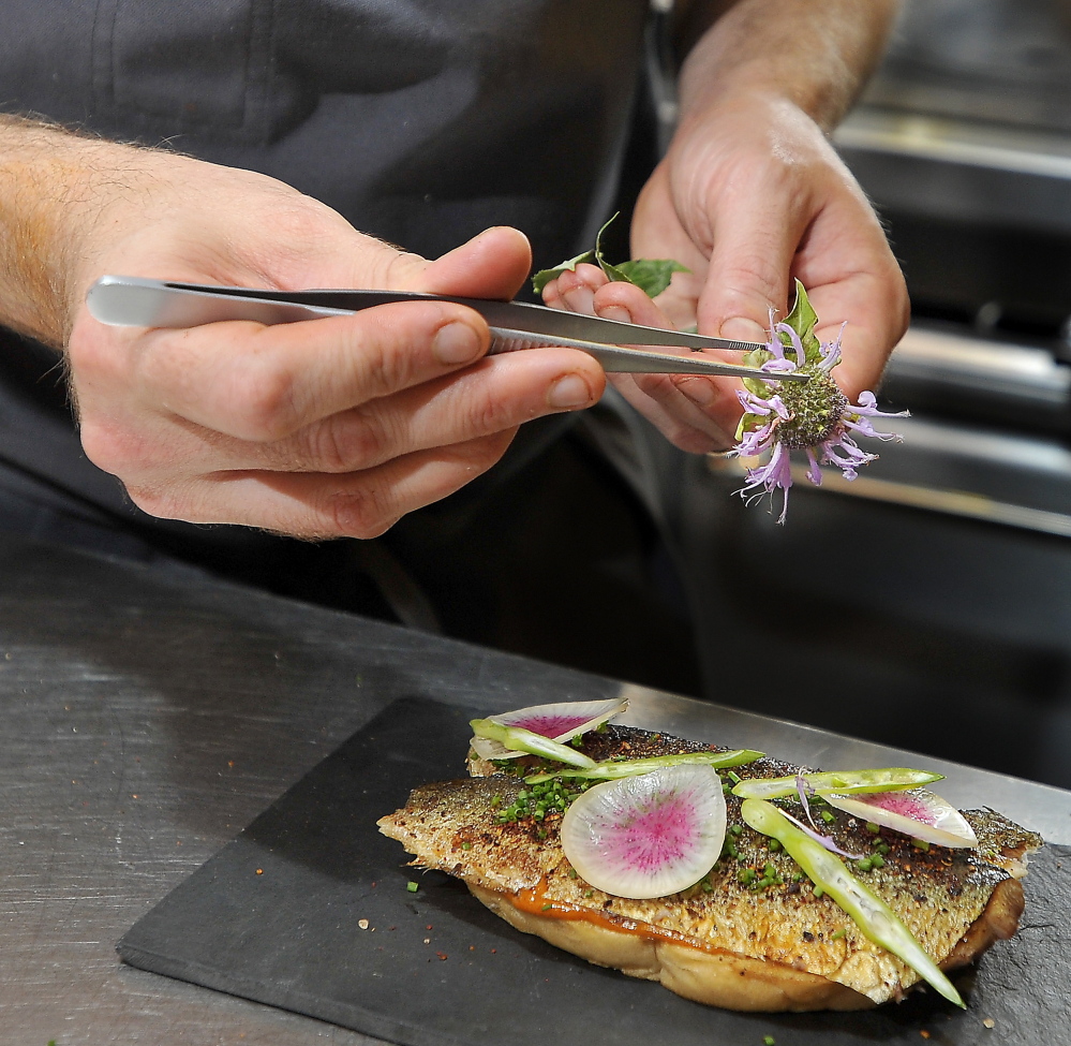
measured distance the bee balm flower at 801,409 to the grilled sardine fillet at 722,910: 11.5 centimeters
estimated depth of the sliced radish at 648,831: 35.8 centimeters
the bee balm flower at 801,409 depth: 34.9 centimeters
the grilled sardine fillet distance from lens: 34.7 centimeters
